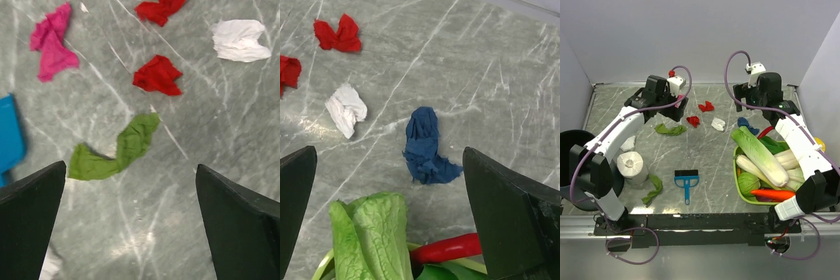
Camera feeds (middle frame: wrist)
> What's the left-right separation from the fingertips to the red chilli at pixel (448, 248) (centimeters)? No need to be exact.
6 right
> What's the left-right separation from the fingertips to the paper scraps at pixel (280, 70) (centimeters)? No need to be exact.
18 left
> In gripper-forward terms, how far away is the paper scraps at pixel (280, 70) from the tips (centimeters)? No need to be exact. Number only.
23
